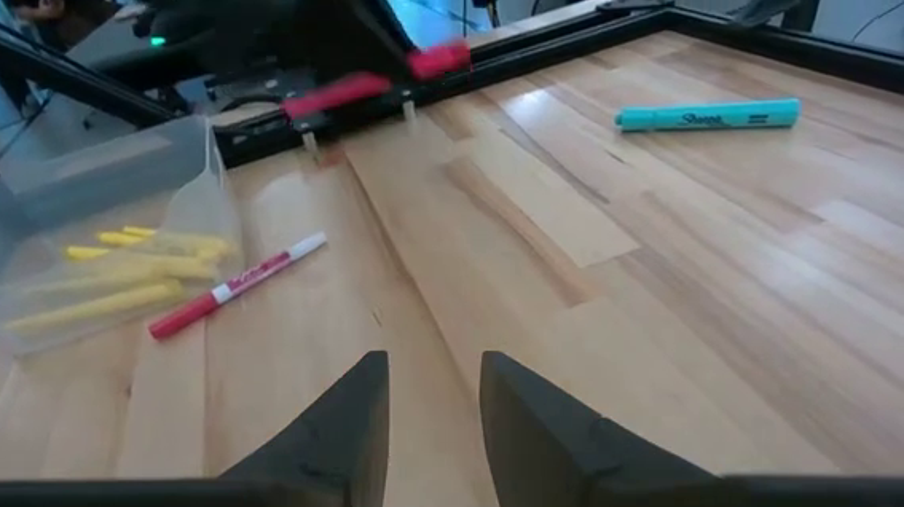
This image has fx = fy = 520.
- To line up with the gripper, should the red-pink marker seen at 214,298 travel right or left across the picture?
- right
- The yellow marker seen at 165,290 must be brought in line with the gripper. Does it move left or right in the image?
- right
